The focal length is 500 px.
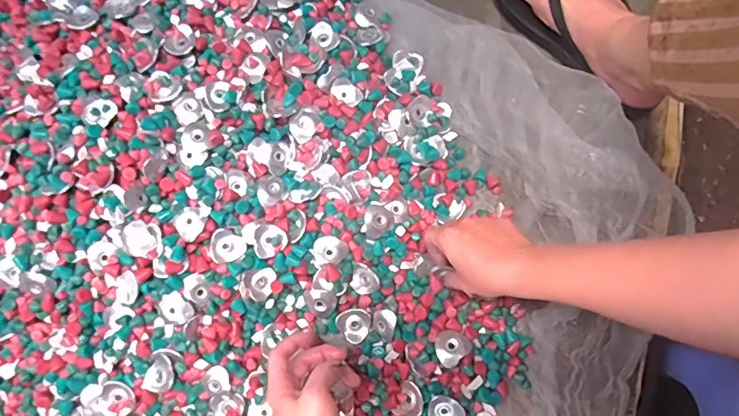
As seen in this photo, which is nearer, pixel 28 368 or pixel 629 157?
pixel 629 157

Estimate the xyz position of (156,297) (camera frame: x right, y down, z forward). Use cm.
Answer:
(-21.4, 9.0, 49.8)

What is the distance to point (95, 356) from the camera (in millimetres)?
499

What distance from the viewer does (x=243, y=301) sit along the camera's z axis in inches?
20.67

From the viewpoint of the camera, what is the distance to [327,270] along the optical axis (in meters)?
0.522

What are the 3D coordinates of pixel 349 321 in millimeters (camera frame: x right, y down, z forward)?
(-21, 121, 526)

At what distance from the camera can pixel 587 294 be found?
380mm

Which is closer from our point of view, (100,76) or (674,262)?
(674,262)

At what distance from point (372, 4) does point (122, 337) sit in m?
0.465

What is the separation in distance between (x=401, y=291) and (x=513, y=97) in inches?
9.03

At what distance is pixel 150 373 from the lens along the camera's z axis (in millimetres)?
504

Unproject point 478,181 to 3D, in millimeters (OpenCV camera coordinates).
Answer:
(123, -30, 556)

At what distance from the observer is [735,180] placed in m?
0.692

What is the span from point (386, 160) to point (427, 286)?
5.68 inches

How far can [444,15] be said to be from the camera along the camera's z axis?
21.98 inches

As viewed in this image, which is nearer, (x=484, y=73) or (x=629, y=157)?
(x=629, y=157)

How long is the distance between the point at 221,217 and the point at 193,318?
0.107 meters

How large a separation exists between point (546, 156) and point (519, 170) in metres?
0.041

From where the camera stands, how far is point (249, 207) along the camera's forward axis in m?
0.517

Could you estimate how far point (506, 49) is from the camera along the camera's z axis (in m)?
0.529

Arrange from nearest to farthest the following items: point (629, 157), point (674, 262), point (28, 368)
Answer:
point (674, 262) → point (629, 157) → point (28, 368)

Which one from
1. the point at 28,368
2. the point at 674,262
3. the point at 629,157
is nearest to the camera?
the point at 674,262

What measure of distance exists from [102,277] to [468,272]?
36.3cm
